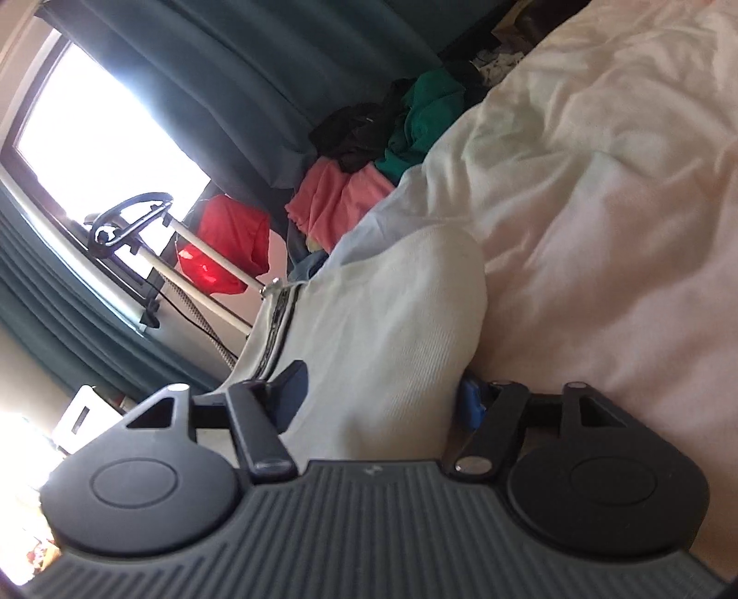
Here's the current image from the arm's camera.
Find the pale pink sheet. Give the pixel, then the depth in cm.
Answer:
(623, 230), 12.6 cm
